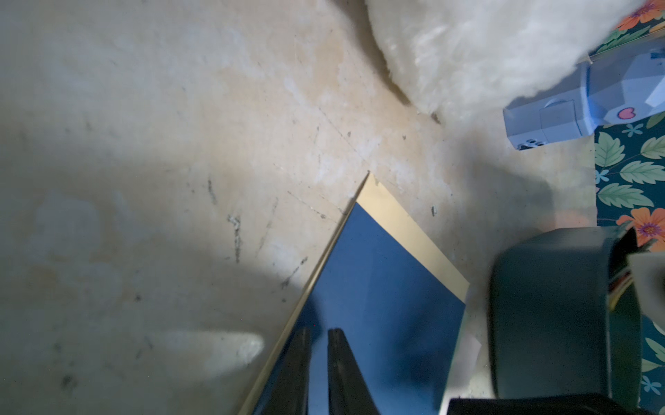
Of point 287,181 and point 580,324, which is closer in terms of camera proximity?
point 287,181

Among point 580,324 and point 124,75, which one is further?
point 580,324

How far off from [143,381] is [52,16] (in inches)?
3.95

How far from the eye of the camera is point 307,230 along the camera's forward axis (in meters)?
0.10

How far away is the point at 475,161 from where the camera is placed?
0.19 metres

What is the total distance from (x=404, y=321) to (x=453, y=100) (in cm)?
11.1

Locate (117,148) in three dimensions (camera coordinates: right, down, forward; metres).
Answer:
(-0.061, -0.017, 0.069)

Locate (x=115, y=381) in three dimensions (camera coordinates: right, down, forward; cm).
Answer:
(-5.9, 4.7, 6.7)

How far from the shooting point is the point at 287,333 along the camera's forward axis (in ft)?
0.31

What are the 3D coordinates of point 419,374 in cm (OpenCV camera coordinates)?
(5.9, 9.3, 13.9)

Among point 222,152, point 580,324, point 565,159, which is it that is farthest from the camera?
point 565,159

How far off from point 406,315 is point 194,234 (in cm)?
11.8

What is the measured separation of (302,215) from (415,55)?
77 millimetres

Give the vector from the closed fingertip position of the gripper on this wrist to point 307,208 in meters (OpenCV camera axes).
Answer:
(-0.007, -0.051, 0.007)

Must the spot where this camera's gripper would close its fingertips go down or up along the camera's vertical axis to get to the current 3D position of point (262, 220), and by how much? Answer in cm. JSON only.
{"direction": "up", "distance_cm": 4.6}

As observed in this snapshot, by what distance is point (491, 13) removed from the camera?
7.1cm

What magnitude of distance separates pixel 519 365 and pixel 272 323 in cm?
19.5

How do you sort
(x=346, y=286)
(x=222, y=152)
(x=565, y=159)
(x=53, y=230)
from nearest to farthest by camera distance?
(x=53, y=230), (x=222, y=152), (x=346, y=286), (x=565, y=159)

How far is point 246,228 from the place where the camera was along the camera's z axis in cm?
8.8

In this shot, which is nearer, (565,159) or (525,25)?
(525,25)

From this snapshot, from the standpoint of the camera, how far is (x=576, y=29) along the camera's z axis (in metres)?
0.07

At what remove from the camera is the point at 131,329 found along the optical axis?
2.71 inches

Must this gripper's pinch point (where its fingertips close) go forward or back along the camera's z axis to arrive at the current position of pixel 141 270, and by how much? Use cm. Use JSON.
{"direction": "back", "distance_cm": 2.4}

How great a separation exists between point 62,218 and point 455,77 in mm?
138

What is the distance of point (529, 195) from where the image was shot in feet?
0.86

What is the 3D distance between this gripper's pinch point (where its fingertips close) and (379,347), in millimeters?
44

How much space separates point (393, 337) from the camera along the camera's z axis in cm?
12.7
